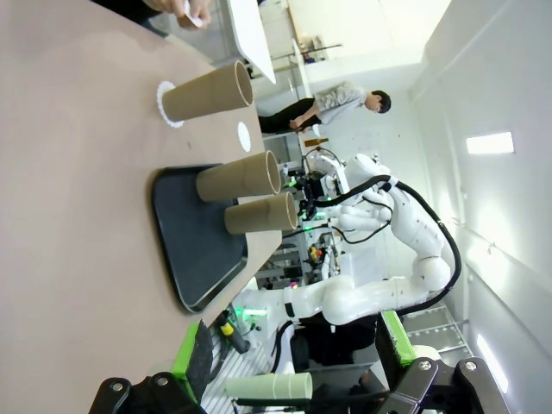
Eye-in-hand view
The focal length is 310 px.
Q1. Looking at this photo, what's the depth of the spot at column 46, row 192?
a) 0.9 ft
b) 2.4 ft
c) 0.6 ft
d) 1.5 ft
A1. a) 0.9 ft

Q2. distance camera the spot at column 470, row 164
a) 2.7 ft
b) 10.8 ft
c) 5.4 ft
d) 21.4 ft
A2. b) 10.8 ft

Q3. Along the optical axis, what's the offset from the spot at column 72, row 63 to the spot at column 272, row 400?
a) 1.2 ft
b) 2.6 ft
A3. a) 1.2 ft

Q4. What's the depth of the spot at column 484, row 105 in this frame?
a) 4.3 ft
b) 8.7 ft
A4. b) 8.7 ft

Q5. At what distance from the camera does the spot at column 474, row 333 appear?
a) 11.2 ft
b) 6.4 ft
A5. a) 11.2 ft

Q6. Measure how far the spot at column 484, row 105 and the spot at column 272, row 400 are from each other.
a) 16.6 ft
b) 4.7 ft
c) 7.2 ft
d) 10.9 ft
A6. d) 10.9 ft

Q7. Is the spot at column 498, row 121 out past 20 ft from the camera?
a) Yes
b) No
A7. b) No

